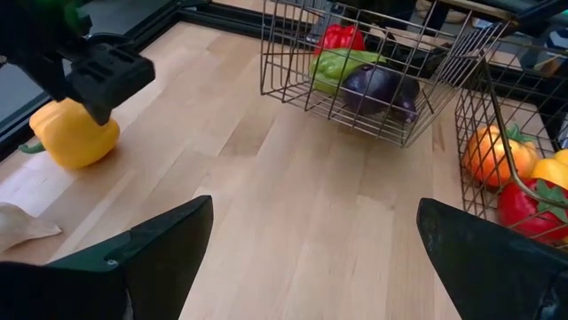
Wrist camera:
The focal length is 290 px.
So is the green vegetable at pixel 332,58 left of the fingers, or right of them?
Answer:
Right.
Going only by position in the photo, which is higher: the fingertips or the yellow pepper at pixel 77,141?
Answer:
The yellow pepper at pixel 77,141.
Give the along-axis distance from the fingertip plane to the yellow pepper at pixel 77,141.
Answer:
About 20.3 cm.
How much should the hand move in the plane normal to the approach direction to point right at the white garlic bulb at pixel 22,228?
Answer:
Left: 26.4 cm; down: 9.6 cm.
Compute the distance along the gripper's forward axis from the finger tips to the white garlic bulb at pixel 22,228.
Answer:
About 13.7 cm.
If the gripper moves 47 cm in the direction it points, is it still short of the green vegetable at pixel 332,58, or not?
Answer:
No.
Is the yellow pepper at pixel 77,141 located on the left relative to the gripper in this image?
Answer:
Yes.
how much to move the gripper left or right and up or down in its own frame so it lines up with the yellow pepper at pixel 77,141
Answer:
Left: 24.0 cm; down: 2.9 cm.
